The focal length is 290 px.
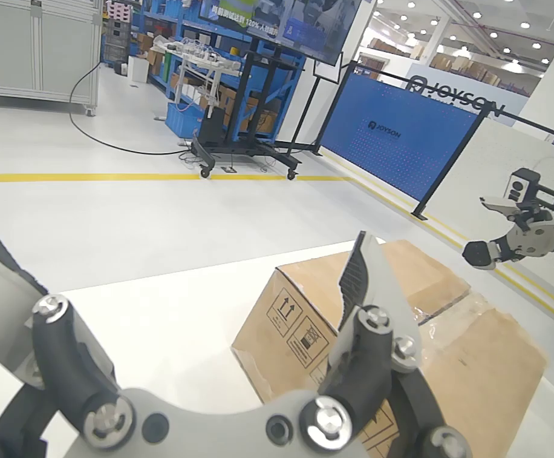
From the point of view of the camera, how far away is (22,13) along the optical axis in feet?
5.724

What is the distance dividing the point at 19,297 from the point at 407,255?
499mm

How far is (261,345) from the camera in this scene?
360mm

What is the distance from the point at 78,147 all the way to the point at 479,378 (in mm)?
2457

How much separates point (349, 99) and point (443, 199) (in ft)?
5.165

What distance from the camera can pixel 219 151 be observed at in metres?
2.507

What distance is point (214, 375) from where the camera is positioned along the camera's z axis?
0.365m

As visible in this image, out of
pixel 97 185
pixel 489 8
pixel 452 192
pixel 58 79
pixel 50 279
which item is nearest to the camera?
pixel 50 279

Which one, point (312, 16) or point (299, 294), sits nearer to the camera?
point (299, 294)

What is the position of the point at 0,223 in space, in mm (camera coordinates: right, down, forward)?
(-1277, -25, 1104)

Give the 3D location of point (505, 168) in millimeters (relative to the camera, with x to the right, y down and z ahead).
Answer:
(1906, -510, 2696)

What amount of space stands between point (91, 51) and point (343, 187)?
2770mm

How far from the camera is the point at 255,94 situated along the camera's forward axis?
110.93 inches

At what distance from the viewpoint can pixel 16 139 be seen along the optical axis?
5.556 feet

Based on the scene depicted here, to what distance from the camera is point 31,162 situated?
1.555 metres

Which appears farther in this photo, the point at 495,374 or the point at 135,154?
the point at 135,154

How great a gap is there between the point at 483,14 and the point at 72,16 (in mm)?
6401

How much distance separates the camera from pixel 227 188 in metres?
2.238

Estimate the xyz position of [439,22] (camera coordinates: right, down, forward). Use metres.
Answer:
(2.746, -3.469, 5.155)

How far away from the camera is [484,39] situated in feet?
17.279

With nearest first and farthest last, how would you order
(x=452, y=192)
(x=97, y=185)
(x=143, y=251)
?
(x=143, y=251), (x=97, y=185), (x=452, y=192)

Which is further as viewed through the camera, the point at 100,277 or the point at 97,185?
the point at 97,185

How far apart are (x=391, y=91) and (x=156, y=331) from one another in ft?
11.852
